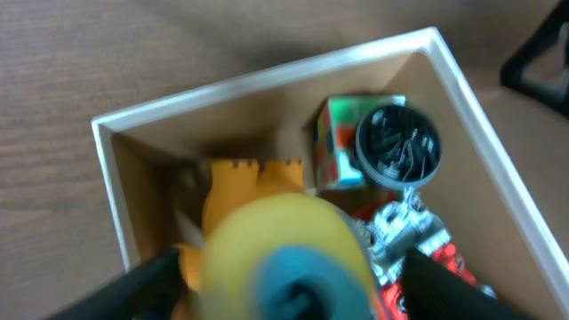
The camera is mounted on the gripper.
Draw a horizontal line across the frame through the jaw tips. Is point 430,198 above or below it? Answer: Above.
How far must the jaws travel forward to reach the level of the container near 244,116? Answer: 100 mm.
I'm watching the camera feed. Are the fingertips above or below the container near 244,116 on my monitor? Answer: Below.
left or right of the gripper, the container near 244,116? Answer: Left.
